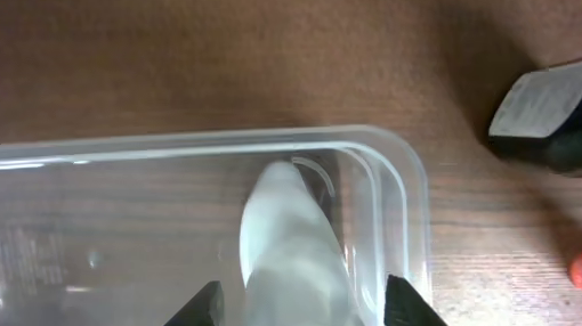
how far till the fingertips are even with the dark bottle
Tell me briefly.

0.063 metres in the pointing direction.

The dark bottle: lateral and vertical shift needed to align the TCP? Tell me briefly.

0.108 metres right and 0.030 metres up.

